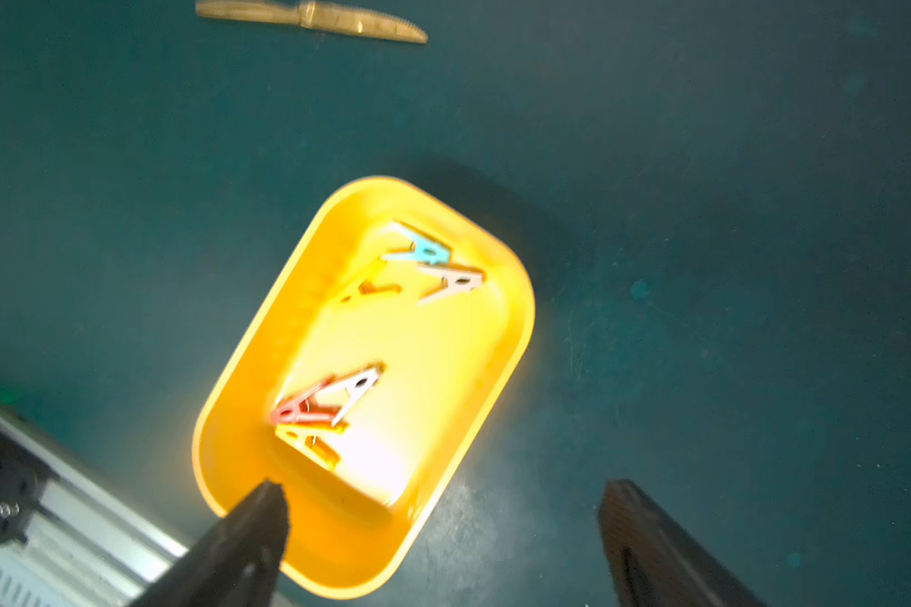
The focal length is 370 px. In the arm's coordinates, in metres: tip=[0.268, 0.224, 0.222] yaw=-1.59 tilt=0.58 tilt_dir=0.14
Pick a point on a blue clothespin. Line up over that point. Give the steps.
Blue clothespin: pixel (427, 252)
Where the gripper would land: (461, 399)
Error right in the picture ≈ -0.029 m
Error up in the picture ≈ 0.112 m
Picture right, in the arm's axes = (cos(yaw), sin(yaw)) = (cos(-1.59), sin(-1.59)) = (-0.019, -1.000)
Picture up, in the arm's axes = (-sin(yaw), cos(yaw)) = (1.000, -0.019)
Move = error right × picture right + error up × picture up = -0.029 × (-0.019, -1.000) + 0.112 × (1.000, -0.019) = (0.113, 0.027) m
Target = tip + move = (0.268, 0.224) + (0.113, 0.027) = (0.381, 0.251) m
Distance to move = √(0.113² + 0.027²) = 0.116 m
Lined up to begin with (within 0.02 m)? 0.116 ≥ 0.02, so no
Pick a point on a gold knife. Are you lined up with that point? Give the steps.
Gold knife: pixel (313, 15)
Where the gripper would land: (461, 399)
Error right in the picture ≈ -0.138 m
Error up in the picture ≈ 0.326 m
Picture right, in the arm's axes = (cos(yaw), sin(yaw)) = (cos(-1.59), sin(-1.59)) = (-0.019, -1.000)
Picture up, in the arm's axes = (-sin(yaw), cos(yaw)) = (1.000, -0.019)
Move = error right × picture right + error up × picture up = -0.138 × (-0.019, -1.000) + 0.326 × (1.000, -0.019) = (0.329, 0.132) m
Target = tip + move = (0.268, 0.224) + (0.329, 0.132) = (0.597, 0.356) m
Distance to move = √(0.329² + 0.132²) = 0.354 m
Lined up (within 0.02 m)? 0.354 ≥ 0.02, so no
